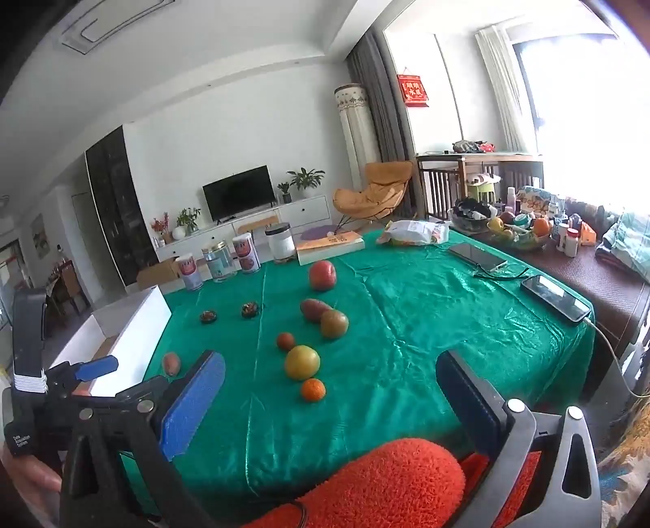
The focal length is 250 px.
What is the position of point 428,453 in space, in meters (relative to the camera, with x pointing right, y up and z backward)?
(0.088, -0.154, -0.168)

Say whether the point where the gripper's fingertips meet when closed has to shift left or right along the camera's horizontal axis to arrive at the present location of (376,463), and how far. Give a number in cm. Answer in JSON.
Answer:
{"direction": "right", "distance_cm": 4.1}

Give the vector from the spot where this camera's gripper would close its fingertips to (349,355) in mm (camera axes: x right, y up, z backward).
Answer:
(30, -81, -244)

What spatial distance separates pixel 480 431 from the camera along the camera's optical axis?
62 mm

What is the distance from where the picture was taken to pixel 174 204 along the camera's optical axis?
2733mm

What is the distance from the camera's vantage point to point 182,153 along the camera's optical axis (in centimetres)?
249.3

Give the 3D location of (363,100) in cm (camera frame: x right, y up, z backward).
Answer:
(40.7, 210.6, -240.2)

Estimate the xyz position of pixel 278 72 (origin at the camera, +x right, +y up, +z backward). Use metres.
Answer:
(-0.649, 2.652, -2.358)

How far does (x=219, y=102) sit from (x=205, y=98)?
217 millimetres

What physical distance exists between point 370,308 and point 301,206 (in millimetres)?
2691

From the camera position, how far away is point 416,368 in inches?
12.41

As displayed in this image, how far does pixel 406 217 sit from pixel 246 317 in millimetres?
2489

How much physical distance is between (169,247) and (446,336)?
333.8cm

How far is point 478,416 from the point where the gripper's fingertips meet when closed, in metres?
0.082

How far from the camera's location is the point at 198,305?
64.9 centimetres

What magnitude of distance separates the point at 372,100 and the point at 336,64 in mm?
885

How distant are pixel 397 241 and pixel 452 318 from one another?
35.9 cm

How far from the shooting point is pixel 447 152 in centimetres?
201.6

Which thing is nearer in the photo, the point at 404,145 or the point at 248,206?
the point at 404,145

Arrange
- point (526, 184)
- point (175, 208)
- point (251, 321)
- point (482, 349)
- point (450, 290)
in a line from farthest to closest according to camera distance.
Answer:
point (175, 208) → point (526, 184) → point (251, 321) → point (450, 290) → point (482, 349)

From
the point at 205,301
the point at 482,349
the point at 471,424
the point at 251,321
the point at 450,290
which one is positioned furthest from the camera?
the point at 205,301

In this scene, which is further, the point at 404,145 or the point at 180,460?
the point at 404,145

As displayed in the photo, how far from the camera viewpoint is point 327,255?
29.45 inches

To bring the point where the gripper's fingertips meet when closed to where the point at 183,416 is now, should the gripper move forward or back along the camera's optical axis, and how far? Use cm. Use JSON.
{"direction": "back", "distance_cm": 6.2}

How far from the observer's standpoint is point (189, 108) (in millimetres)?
2268

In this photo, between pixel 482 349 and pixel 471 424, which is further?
pixel 482 349

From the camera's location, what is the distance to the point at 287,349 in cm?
40.4
